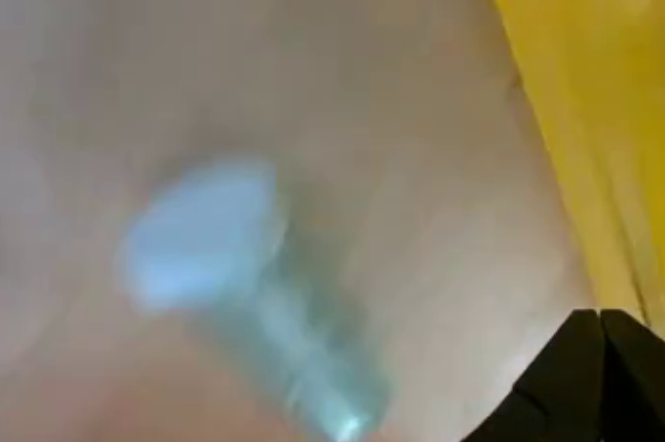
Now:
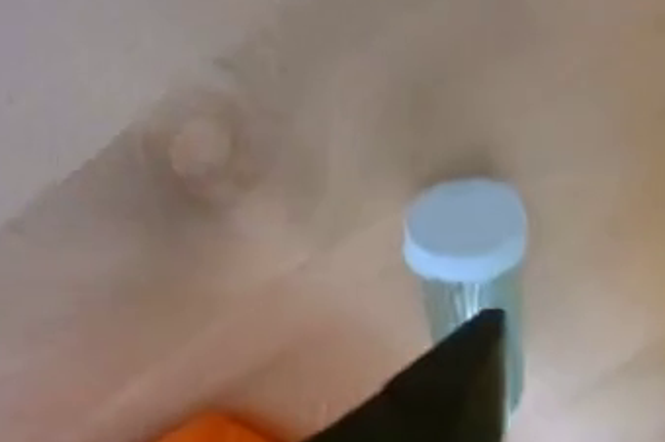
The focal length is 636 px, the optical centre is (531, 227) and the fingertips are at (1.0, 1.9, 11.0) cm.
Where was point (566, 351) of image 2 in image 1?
[429, 335]
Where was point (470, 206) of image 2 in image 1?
[199, 207]
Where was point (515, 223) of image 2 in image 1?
[261, 211]
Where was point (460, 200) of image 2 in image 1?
[186, 204]
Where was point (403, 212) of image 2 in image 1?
[133, 233]
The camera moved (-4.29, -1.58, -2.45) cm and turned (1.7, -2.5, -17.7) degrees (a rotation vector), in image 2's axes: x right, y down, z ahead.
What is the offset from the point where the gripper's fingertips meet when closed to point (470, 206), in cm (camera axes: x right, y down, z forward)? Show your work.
Same point in image 1: (199, 207)
Lens distortion: small
Corrected for the turn = (199, 207) rotated by (-1.7, 2.5, 17.7) degrees = (252, 132)
Shift in x = 252 - 470 = -218 px
Pixels from centre = 252 - 531 = -279 px
Depth = (focal length * move right - pixels from centre * move ahead) / shift = (636 * (-4.29) - (-279) * (-2.45)) / (-218) = (-2728.44 - 683.55) / (-218) = -3411.99 / (-218) = 15.7 cm
Right of the camera = (x - centre x) * depth / focal length = (470 - 531) * 15.7 / 636 = -1.5 cm
Down from the camera = (y - centre y) * depth / focal length = (206 - 227) * 15.7 / 636 = -0.5 cm
From the fingertips = (right, down, depth) - fingertips = (-1.5, -0.5, 15.7) - (1.0, 1.9, 11.0) = (-2.5, -2.4, 4.7) cm
If I closed now, would that point be between the fingertips? no
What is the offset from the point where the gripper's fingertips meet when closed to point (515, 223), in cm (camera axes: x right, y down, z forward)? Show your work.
Same point in image 1: (261, 211)
Lens distortion: small
Corrected for the turn = (261, 211) rotated by (-1.7, 2.5, 17.7) degrees = (308, 154)
Shift in x = 308 - 515 = -207 px
Pixels from centre = 308 - 531 = -223 px
Depth = (focal length * move right - pixels from centre * move ahead) / shift = (636 * (-4.29) - (-223) * (-2.45)) / (-207) = (-2728.44 - 546.35) / (-207) = -3274.79 / (-207) = 15.8 cm
Right of the camera = (x - centre x) * depth / focal length = (515 - 531) * 15.8 / 636 = -0.4 cm
Down from the camera = (y - centre y) * depth / focal length = (223 - 227) * 15.8 / 636 = -0.1 cm
From the fingertips = (right, down, depth) - fingertips = (-0.4, -0.1, 15.8) - (1.0, 1.9, 11.0) = (-1.4, -2.0, 4.8) cm
If I closed now, would that point be between the fingertips? no
